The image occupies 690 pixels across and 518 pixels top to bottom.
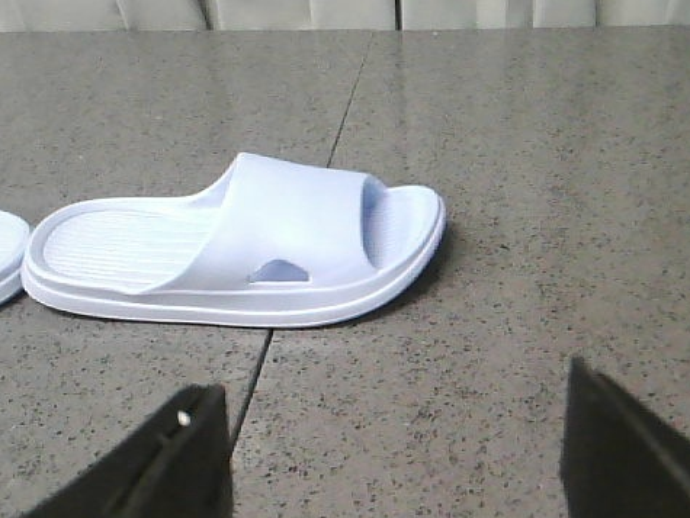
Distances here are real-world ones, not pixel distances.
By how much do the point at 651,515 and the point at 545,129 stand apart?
47.7cm

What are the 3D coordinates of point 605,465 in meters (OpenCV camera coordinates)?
(0.035, 0.028, 0.095)

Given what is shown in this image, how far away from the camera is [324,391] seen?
1.141 feet

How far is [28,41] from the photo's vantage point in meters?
0.75

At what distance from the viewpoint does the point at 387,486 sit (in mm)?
304

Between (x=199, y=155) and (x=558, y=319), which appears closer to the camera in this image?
(x=558, y=319)

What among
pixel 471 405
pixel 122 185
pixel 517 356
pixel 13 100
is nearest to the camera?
pixel 471 405

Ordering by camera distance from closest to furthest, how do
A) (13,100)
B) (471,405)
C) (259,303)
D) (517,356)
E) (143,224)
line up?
(471,405) < (517,356) < (259,303) < (143,224) < (13,100)

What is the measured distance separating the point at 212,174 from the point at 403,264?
19.6 cm

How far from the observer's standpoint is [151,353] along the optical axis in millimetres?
379

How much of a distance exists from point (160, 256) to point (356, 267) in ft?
0.36

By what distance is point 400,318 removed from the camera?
382 mm

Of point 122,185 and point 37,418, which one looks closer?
point 37,418

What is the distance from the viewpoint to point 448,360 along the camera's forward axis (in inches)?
13.98

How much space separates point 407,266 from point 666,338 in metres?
0.13

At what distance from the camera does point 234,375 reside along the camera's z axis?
0.36 meters

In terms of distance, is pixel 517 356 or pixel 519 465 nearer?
pixel 519 465

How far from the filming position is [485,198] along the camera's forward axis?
18.26 inches

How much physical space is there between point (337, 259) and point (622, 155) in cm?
23.8

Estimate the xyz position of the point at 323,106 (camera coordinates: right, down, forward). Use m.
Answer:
(-0.018, -0.125, 0.584)

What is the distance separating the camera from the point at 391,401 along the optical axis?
33.9 centimetres

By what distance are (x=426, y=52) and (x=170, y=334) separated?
0.39m

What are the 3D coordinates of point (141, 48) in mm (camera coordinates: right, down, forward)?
(-200, -208, 713)
